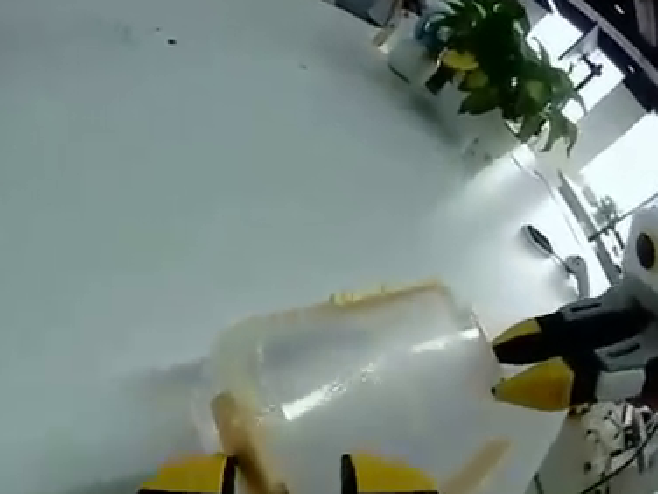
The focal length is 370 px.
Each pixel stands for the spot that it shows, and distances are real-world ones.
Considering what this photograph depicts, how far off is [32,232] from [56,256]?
0.96 inches

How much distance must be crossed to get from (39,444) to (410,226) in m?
0.381

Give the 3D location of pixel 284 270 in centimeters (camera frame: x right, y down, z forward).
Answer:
(-3.2, 1.7, 26.1)

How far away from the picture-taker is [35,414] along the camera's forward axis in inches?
4.67

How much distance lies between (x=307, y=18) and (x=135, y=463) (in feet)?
2.772

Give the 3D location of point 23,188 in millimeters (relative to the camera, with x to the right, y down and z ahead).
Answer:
(-190, -43, 174)

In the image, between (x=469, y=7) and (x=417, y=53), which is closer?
(x=469, y=7)

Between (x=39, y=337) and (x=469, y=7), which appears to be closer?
(x=39, y=337)

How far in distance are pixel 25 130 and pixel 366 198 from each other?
319 mm

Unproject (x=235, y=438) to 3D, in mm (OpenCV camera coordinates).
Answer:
(-31, 64, 110)

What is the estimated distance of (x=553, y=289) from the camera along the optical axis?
2.065 ft

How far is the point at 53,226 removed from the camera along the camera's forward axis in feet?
0.576

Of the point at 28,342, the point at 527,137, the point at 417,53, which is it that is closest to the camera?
the point at 28,342

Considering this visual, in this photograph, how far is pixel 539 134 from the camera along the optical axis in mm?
643

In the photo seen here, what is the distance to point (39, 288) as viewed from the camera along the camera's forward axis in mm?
153

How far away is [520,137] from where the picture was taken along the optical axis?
26.18 inches

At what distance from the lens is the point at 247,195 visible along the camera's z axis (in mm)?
283

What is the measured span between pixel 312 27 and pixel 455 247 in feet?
1.833

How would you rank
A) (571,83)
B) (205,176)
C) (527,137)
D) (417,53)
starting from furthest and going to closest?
(417,53)
(527,137)
(571,83)
(205,176)

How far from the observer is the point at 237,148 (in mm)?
311

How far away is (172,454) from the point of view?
0.149 m

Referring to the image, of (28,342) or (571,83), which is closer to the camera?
(28,342)

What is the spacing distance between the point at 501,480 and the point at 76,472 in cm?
34.1
